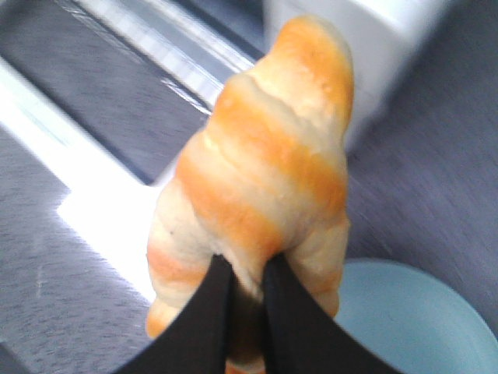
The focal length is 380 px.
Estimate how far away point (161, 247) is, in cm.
12.0
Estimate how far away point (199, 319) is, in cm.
7.9
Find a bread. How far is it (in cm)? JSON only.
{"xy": [257, 191], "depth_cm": 10.0}
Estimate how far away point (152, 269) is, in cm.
12.3
